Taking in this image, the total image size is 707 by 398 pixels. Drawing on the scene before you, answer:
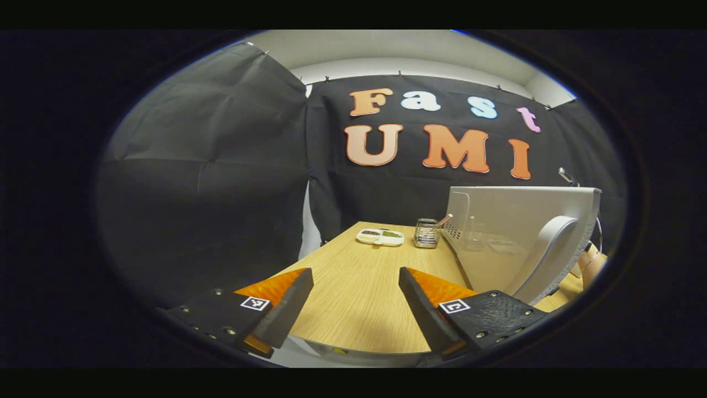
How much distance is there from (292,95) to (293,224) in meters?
0.968

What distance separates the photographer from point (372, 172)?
3.059 feet

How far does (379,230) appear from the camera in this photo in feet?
2.271

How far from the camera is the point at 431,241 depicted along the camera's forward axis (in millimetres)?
538

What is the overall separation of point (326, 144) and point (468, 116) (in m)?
0.884

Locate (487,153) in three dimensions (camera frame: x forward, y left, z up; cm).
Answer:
(69.9, -69.6, 28.8)

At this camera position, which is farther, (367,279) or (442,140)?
(442,140)

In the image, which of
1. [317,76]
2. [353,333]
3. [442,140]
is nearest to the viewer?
[353,333]

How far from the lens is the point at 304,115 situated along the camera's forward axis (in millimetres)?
1057

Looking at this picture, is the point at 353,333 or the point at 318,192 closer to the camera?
the point at 353,333

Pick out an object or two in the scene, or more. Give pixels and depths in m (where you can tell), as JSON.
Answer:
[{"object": "small divided dish", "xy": [379, 236], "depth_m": 0.614}, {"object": "wire-mesh cup", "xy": [426, 233]}, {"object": "microwave door", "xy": [508, 232]}]

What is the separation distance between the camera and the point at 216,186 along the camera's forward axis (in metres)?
0.523

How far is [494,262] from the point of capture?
0.219 metres

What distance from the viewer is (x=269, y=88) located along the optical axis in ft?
2.402

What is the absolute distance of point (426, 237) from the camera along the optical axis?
54.5 cm

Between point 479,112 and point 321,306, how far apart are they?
1.186 meters

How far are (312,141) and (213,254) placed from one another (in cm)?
90.9

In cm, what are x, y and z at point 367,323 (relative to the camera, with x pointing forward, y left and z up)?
(20.6, -2.0, -20.6)
